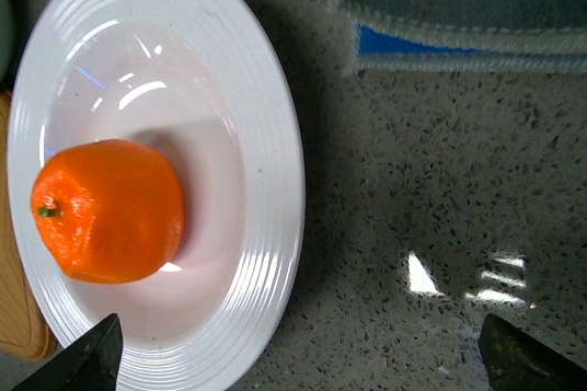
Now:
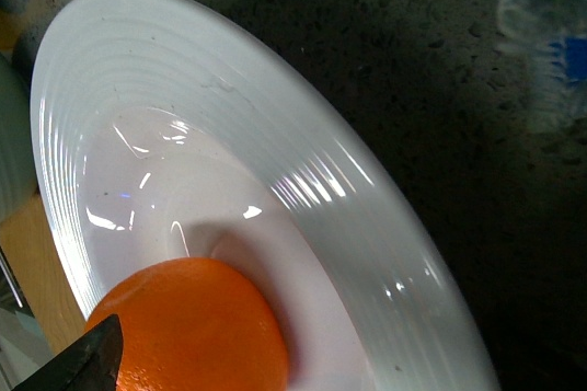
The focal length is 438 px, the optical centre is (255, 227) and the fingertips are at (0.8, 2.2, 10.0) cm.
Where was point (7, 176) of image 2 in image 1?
out of view
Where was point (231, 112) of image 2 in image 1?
[210, 28]
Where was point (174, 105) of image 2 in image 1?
[171, 23]
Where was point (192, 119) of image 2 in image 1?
[180, 32]
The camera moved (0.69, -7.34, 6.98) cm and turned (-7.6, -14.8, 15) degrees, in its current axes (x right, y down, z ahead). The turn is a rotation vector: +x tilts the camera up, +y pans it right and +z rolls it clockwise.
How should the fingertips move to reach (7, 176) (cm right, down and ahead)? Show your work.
Match in image 1: out of view, so can't triangulate
Depth by eye ≈ 24.7 cm
Right of the camera ≈ -14.2 cm
Down from the camera ≈ -2.9 cm
Offset = (right, down, depth) - fingertips = (-14.2, -2.9, 24.7) - (0.8, 2.2, 10.0) = (-15.0, -5.1, 14.7) cm
Is that point where the fingertips would close? no
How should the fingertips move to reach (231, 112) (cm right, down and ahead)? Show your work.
Match in image 1: (210, 28)
Lens distortion: small
With the camera's turn undone = (210, 28) rotated by (7.6, 14.8, -15) degrees = (262, -39)
Parallax in y = -39 - 112 = -151 px
Pixels from centre = -39 - 227 = -266 px
Depth = (focal length * move down - pixels from centre * move ahead) / parallax = (438 * (-7.34) - (-266) * 6.98) / (-151) = (-3214.92 - (-1856.68)) / (-151) = -1358.24 / (-151) = 9.0 cm
Right of the camera = (x - centre x) * depth / focal length = (231 - 255) * 9.0 / 438 = -0.5 cm
Down from the camera = (y - centre y) * depth / focal length = (112 - 227) * 9.0 / 438 = -2.4 cm
Offset = (right, down, depth) - fingertips = (-0.5, -2.4, 9.0) - (0.8, 2.2, 10.0) = (-1.3, -4.6, -1.0) cm
Is that point where the fingertips would close? no
